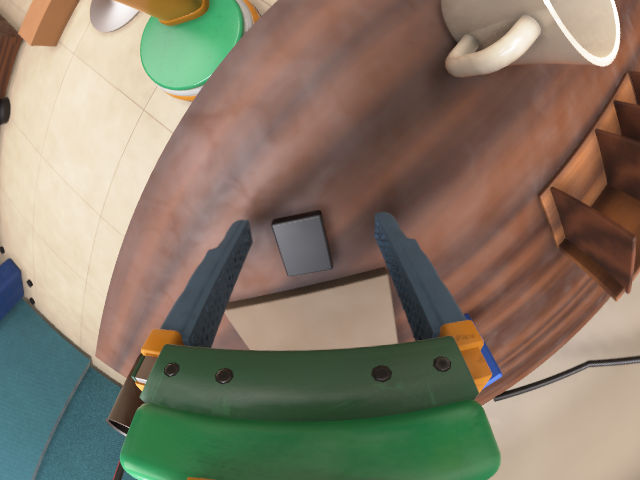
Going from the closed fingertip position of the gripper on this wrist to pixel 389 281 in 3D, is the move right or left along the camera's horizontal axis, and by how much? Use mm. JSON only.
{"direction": "right", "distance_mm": 58}

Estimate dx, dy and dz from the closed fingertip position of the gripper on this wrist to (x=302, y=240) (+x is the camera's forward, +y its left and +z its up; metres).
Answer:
(0.010, 0.007, -0.008)

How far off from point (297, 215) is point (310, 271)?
0.141 feet

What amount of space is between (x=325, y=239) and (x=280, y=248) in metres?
0.03

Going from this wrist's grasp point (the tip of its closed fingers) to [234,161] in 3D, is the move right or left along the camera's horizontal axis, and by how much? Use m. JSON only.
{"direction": "left", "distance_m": 0.051}

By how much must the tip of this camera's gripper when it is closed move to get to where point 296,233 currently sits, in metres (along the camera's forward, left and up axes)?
(0.008, 0.011, -0.004)

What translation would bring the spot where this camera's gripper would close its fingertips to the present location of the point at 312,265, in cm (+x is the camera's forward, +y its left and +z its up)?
(2.0, 0.0, -2.6)

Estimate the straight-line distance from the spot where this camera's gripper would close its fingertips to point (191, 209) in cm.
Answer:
9.1

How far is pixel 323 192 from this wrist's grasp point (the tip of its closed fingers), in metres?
0.03

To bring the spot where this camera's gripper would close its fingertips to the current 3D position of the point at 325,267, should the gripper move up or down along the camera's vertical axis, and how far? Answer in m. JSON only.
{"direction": "down", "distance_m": 0.028}

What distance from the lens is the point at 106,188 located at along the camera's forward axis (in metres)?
0.93

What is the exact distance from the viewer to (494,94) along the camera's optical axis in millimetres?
136

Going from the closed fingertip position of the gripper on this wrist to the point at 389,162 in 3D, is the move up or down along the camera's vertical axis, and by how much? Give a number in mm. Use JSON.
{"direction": "up", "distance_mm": 43}

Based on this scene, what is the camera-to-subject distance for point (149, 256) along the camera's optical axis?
0.639 ft

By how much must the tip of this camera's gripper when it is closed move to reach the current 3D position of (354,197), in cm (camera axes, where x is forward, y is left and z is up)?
(0.6, -2.8, 2.1)

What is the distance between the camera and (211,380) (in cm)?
5.2

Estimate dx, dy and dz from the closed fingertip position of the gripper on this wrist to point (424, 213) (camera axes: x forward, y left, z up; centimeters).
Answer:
(1.2, -8.1, 1.1)

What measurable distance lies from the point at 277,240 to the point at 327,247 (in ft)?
0.11

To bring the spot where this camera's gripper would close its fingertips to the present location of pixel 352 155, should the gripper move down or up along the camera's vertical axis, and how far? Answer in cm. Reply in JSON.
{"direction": "up", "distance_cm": 4.6}

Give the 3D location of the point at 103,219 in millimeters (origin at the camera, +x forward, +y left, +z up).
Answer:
(1002, 1091, 103)
